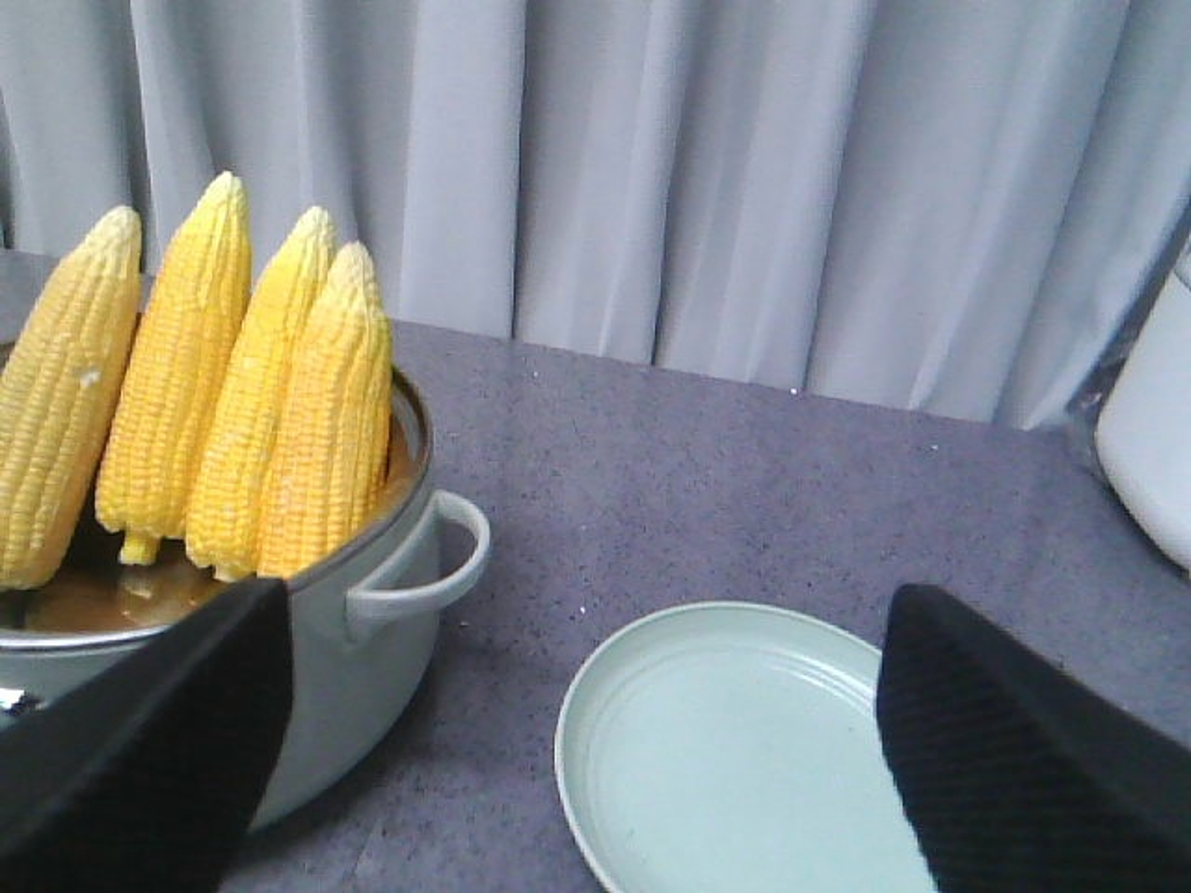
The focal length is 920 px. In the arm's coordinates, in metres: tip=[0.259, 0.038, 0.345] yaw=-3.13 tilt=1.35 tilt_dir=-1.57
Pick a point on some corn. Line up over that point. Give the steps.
Corn: pixel (200, 289)
Going straight down, the gripper lands: below the picture
Gap right in the picture: about -0.179 m
Gap up in the picture: about 0.321 m
Picture right, in the arm's axes = (cos(yaw), sin(yaw)) = (cos(-3.13), sin(-3.13)) = (-1.000, -0.012)
Picture up, in the arm's axes = (-sin(yaw), cos(yaw)) = (0.012, -1.000)
Move = gap right * picture right + gap up * picture up = -0.179 * (-1.000, -0.012) + 0.321 * (0.012, -1.000) = (0.183, -0.319) m
Goal = tip + move = (0.259, 0.038) + (0.183, -0.319) = (0.442, -0.281) m
Distance to move = sqrt(0.183^2 + (-0.319)^2) = 0.368 m
Lined up before moving (within 0.02 m)? 0.368 >= 0.02, so no
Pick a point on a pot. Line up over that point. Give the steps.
Pot: pixel (365, 605)
Going straight down, the gripper lands: below the picture
Gap right in the picture: about -0.073 m
Gap up in the picture: about 0.165 m
Picture right, in the arm's axes = (cos(yaw), sin(yaw)) = (cos(-3.13), sin(-3.13)) = (-1.000, -0.012)
Picture up, in the arm's axes = (-sin(yaw), cos(yaw)) = (0.012, -1.000)
Move = gap right * picture right + gap up * picture up = -0.073 * (-1.000, -0.012) + 0.165 * (0.012, -1.000) = (0.075, -0.164) m
Goal = tip + move = (0.259, 0.038) + (0.075, -0.164) = (0.334, -0.126) m
Distance to move = sqrt(0.075^2 + (-0.164)^2) = 0.180 m
Lined up before moving (within 0.02 m)? 0.180 >= 0.02, so no
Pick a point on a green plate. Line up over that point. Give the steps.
Green plate: pixel (721, 763)
Going straight down, the gripper lands: below the picture
Gap right in the picture: about 0.080 m
Gap up in the picture: about 0.188 m
Picture right, in the arm's axes = (cos(yaw), sin(yaw)) = (cos(-3.13), sin(-3.13)) = (-1.000, -0.012)
Picture up, in the arm's axes = (-sin(yaw), cos(yaw)) = (0.012, -1.000)
Move = gap right * picture right + gap up * picture up = 0.080 * (-1.000, -0.012) + 0.188 * (0.012, -1.000) = (-0.078, -0.189) m
Goal = tip + move = (0.259, 0.038) + (-0.078, -0.189) = (0.181, -0.151) m
Distance to move = sqrt((-0.078)^2 + (-0.189)^2) = 0.204 m
Lined up before moving (within 0.02 m)? 0.204 >= 0.02, so no
